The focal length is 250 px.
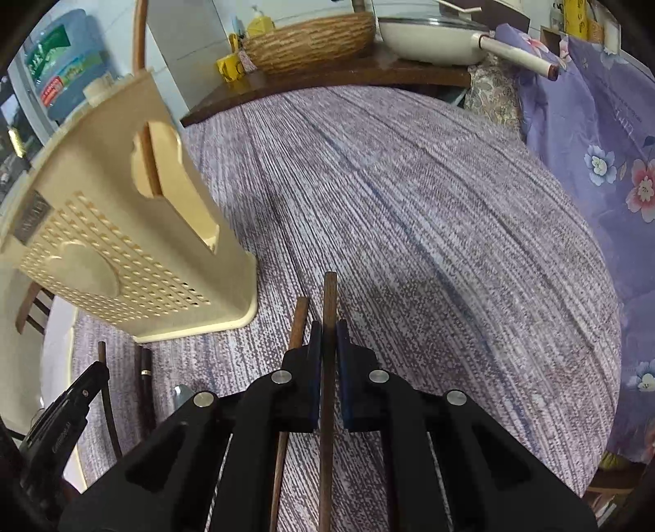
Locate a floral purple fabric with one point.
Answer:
[594, 163]

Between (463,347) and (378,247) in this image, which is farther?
(378,247)

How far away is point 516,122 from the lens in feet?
1.304

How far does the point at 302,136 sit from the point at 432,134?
15.8cm

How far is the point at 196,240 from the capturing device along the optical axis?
111 millimetres

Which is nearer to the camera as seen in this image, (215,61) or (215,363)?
(215,363)

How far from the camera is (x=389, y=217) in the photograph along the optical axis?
0.622 ft

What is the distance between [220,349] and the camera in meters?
0.157

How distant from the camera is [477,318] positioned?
0.133 meters

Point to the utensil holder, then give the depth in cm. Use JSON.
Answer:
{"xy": [123, 253], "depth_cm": 8.5}

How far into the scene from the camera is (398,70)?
41.7cm

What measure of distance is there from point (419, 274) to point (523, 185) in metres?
0.155

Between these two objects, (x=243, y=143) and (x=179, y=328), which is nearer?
(x=179, y=328)

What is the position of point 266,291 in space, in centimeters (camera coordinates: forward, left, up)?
(17.5, 4.4, -1.9)

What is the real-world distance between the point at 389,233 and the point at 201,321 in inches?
5.85

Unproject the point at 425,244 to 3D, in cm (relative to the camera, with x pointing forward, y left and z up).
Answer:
(17.0, -6.9, 1.4)

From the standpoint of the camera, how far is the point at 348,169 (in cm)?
23.0

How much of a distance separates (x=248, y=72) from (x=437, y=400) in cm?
104.0

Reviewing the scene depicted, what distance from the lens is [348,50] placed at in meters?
0.457
